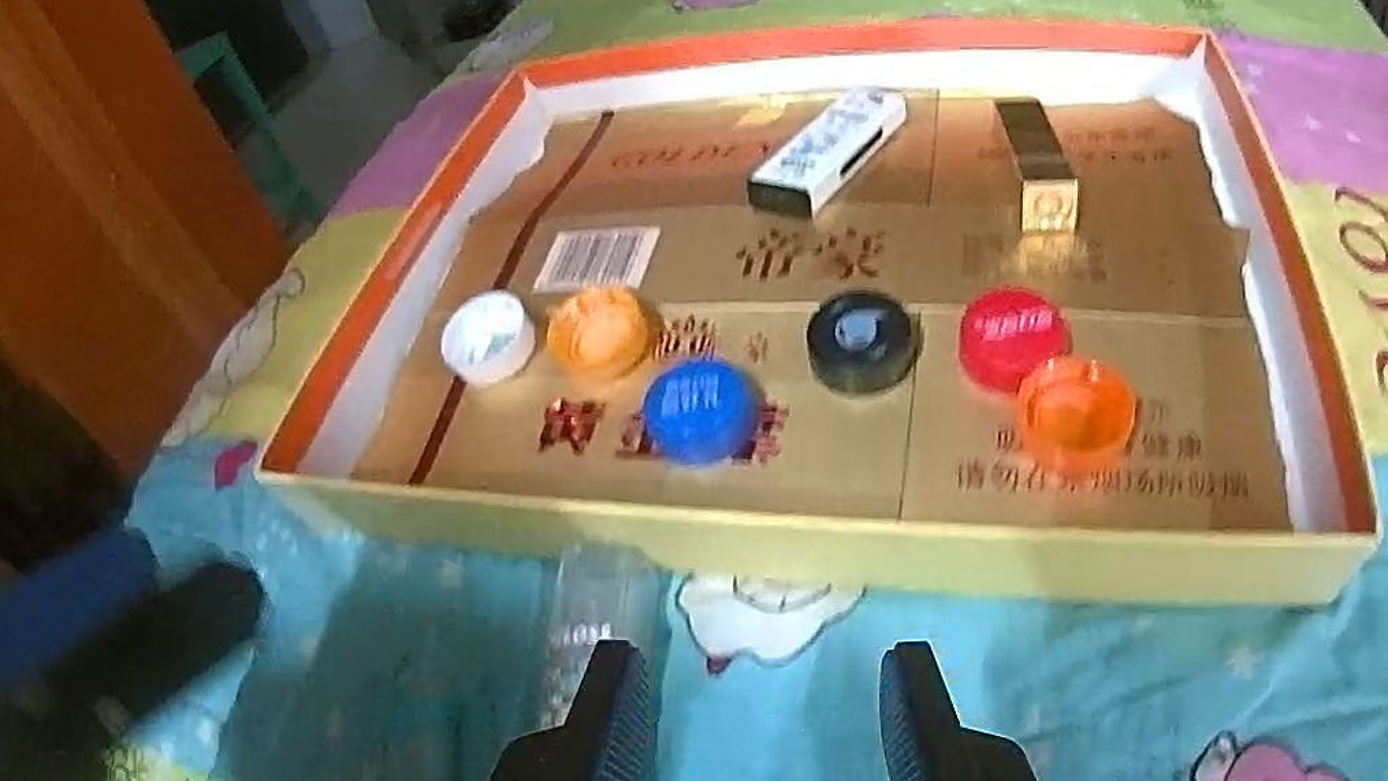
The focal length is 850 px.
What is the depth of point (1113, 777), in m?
0.162
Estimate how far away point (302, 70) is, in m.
2.402
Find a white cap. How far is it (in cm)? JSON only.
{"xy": [492, 333], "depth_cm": 26.5}
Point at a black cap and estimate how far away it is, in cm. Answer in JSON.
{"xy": [864, 339], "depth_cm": 22.9}
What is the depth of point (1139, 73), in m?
0.291
